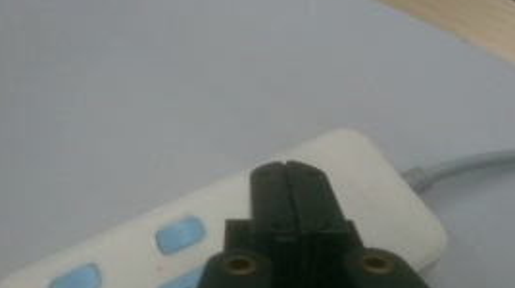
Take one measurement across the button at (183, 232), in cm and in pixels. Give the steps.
Physical span ≈ 1.9 cm
Edges: (157, 245), (202, 223)
Span in pixels = √((202 - 157)² + (245 - 223)²) = 50 px
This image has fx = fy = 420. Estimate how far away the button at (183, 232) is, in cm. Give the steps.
Distance = focal length · physical span / span in pixels = 420 · 1.9 / 50 = 16.0 cm
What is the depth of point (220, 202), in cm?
16.7
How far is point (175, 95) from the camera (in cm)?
24.0
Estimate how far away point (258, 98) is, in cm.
23.7
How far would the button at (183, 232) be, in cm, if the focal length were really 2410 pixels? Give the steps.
Distance = focal length · physical span / span in pixels = 2410 · 1.9 / 50 = 91.6 cm
